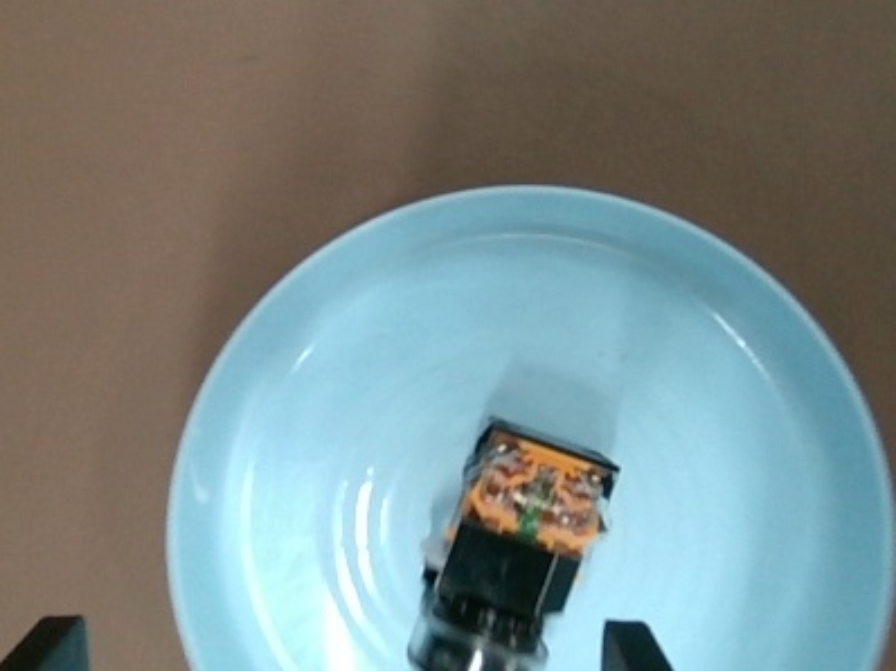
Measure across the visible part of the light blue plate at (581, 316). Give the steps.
Actual span ~ 18.5 cm
Opposite edges: (187, 656), (853, 387)
Span in the image = sqrt((853 - 187)**2 + (656 - 387)**2) = 718 px
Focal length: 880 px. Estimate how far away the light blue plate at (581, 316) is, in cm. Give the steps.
Depth = focal length * actual span / span in the image = 880 * 18.5 / 718 = 22.7 cm
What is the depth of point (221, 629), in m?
0.236
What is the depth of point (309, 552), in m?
0.238
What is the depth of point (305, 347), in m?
0.235
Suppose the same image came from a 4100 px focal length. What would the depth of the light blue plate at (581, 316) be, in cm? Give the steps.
Depth = focal length * actual span / span in the image = 4100 * 18.5 / 718 = 105.6 cm
